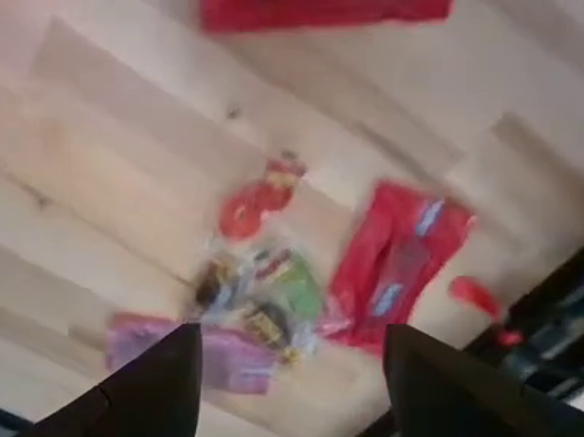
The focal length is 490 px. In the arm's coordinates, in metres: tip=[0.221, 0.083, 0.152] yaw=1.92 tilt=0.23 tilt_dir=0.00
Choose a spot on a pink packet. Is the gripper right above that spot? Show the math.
Pink packet: pixel (239, 360)
Spot straight below the gripper: (306, 130)
Error right in the image: about -0.037 m
Error up in the image: about -0.156 m
Image right, in the arm's axes = (cos(yaw), sin(yaw)) = (cos(1.92), sin(1.92)) = (-0.342, 0.940)
Image up, in the arm's axes = (-sin(yaw), cos(yaw)) = (-0.940, -0.342)
Move = error right * image right + error up * image up = -0.037 * (-0.342, 0.940) + (-0.156) * (-0.940, -0.342) = (0.159, 0.019) m
Target = tip + move = (0.221, 0.083) + (0.159, 0.019) = (0.380, 0.102) m
Distance to move = sqrt(0.159^2 + 0.019^2) = 0.160 m
Lined up (within 0.02 m)? 0.160 >= 0.02, so no
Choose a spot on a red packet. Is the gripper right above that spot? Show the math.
Red packet: pixel (409, 237)
Spot straight below the gripper: (306, 130)
Error right in the image: about 0.061 m
Error up in the image: about -0.058 m
Image right, in the arm's axes = (cos(yaw), sin(yaw)) = (cos(1.92), sin(1.92)) = (-0.342, 0.940)
Image up, in the arm's axes = (-sin(yaw), cos(yaw)) = (-0.940, -0.342)
Move = error right * image right + error up * image up = 0.061 * (-0.342, 0.940) + (-0.058) * (-0.940, -0.342) = (0.034, 0.077) m
Target = tip + move = (0.221, 0.083) + (0.034, 0.077) = (0.255, 0.160) m
Distance to move = sqrt(0.034^2 + 0.077^2) = 0.084 m
Lined up (within 0.02 m)? 0.084 >= 0.02, so no
